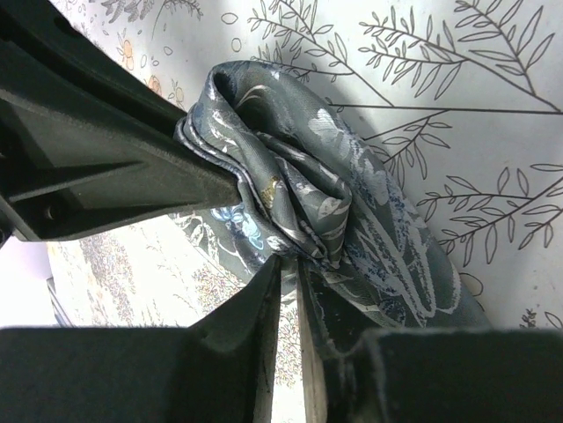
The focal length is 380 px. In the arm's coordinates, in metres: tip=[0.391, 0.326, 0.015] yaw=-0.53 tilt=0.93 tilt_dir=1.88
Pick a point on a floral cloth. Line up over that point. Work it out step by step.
Floral cloth: at (325, 211)
Spot straight below the gripper: (310, 254)
Gap right in the picture ≈ 0.021 m
Gap up in the picture ≈ 0.026 m
Picture right, in the arm's axes = (cos(yaw), sin(yaw)) = (cos(-0.53), sin(-0.53)) = (0.863, -0.506)
Picture up, in the arm's axes = (-sin(yaw), cos(yaw)) = (0.506, 0.863)
Move = gap right * picture right + gap up * picture up = 0.021 * (0.863, -0.506) + 0.026 * (0.506, 0.863) = (0.031, 0.012) m
Goal = tip + move = (0.391, 0.326) + (0.031, 0.012) = (0.422, 0.338) m
Length of the move = sqrt(0.031^2 + 0.012^2) = 0.033 m
Lined up already (within 0.02 m)? 0.033 >= 0.02, so no
